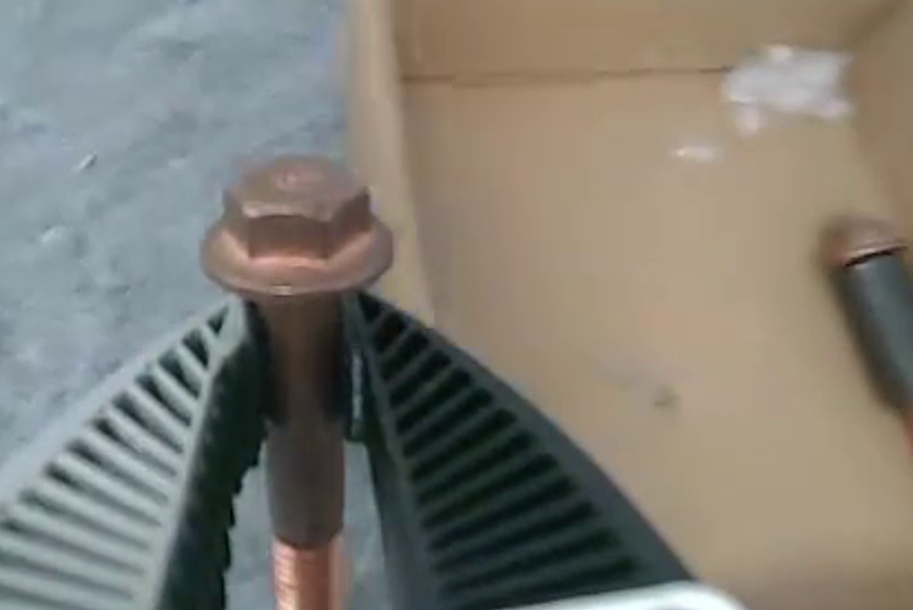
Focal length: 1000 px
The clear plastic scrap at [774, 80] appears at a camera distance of 0.276 meters.
